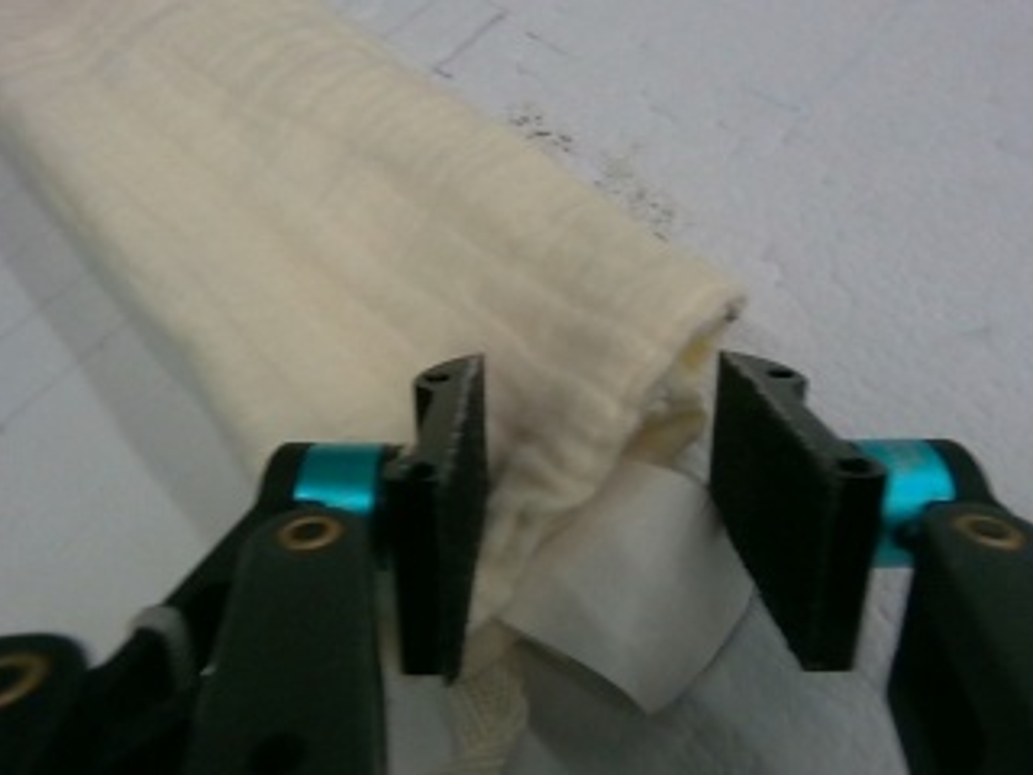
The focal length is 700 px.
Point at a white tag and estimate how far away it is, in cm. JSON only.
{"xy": [637, 589], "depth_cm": 9.0}
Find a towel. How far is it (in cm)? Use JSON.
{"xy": [347, 240], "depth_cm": 13.4}
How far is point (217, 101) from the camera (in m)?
0.163
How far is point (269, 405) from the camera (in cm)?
11.2
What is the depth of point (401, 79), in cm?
15.7
